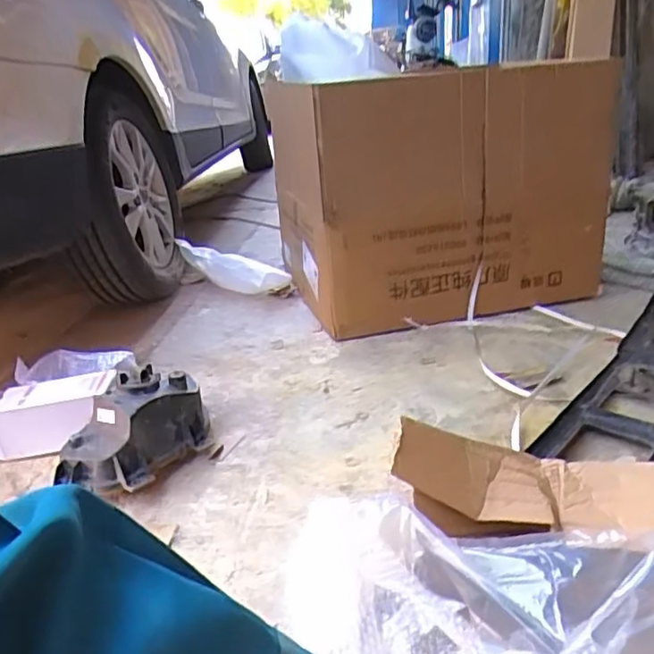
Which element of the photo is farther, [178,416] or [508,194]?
[508,194]

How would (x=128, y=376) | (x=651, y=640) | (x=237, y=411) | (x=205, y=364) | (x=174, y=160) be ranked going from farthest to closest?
(x=174, y=160) → (x=205, y=364) → (x=237, y=411) → (x=128, y=376) → (x=651, y=640)

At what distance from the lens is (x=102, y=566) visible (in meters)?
0.26

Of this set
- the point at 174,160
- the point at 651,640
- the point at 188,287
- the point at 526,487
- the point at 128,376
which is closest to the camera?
the point at 651,640

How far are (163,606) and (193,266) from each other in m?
1.83

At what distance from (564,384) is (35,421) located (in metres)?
0.99

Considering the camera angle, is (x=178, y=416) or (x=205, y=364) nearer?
(x=178, y=416)

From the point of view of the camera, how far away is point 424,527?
20.66 inches

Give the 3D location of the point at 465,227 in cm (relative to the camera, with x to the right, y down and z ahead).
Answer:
(32.2, -23.2, 144.6)

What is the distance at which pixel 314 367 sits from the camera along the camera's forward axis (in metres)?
1.38

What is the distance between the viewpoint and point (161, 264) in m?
1.92

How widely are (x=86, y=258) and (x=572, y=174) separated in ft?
4.09

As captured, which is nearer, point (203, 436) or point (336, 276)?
point (203, 436)

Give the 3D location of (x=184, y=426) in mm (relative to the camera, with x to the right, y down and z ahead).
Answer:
(-249, 174, 1086)

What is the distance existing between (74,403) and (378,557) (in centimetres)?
79.6

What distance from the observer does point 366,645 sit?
44.8cm

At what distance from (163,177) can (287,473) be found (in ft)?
4.93

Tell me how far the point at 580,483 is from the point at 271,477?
54.0 centimetres

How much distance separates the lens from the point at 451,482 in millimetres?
598

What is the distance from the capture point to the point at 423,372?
4.355 ft

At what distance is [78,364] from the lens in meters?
1.27

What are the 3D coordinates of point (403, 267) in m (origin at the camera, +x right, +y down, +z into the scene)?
(0.179, -0.139, 1.451)

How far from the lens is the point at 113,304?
70.40 inches
